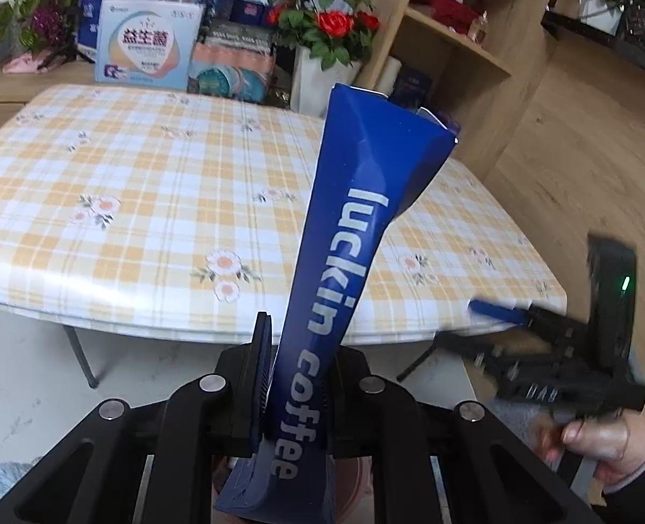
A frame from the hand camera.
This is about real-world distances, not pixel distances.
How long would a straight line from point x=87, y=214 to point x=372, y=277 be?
373 mm
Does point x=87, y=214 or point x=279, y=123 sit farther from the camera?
point x=279, y=123
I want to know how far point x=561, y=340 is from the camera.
208 mm
